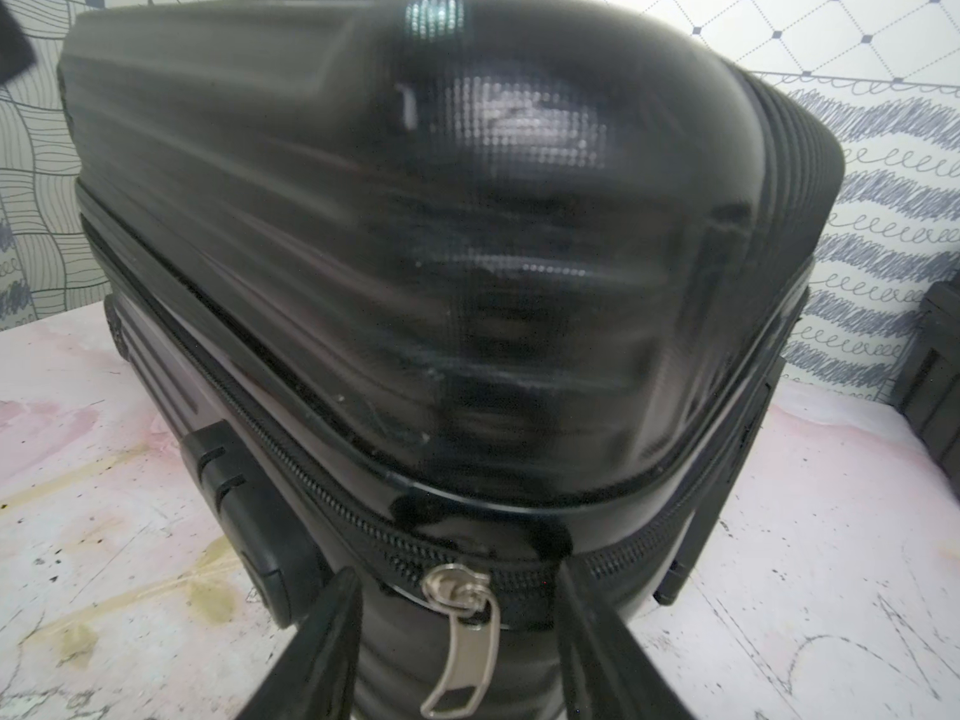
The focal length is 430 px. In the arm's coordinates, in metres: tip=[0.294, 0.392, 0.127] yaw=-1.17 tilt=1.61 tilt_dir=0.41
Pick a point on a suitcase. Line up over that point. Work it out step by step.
Suitcase: at (455, 220)
Spot straight below the gripper: (454, 587)
Error right in the picture ≈ -0.006 m
Error up in the picture ≈ 0.001 m
Picture right, in the arm's axes = (cos(yaw), sin(yaw)) = (cos(-1.17), sin(-1.17)) = (0.390, -0.921)
Picture up, in the arm's axes = (-sin(yaw), cos(yaw)) = (0.921, 0.390)
Move = error right * picture right + error up * picture up = -0.006 * (0.390, -0.921) + 0.001 * (0.921, 0.390) = (-0.001, 0.006) m
Target = tip + move = (0.294, 0.392) + (-0.001, 0.006) = (0.293, 0.398) m
Length of the move = sqrt((-0.001)^2 + 0.006^2) = 0.006 m
Already lined up (within 0.02 m)? 0.006 < 0.02, so yes
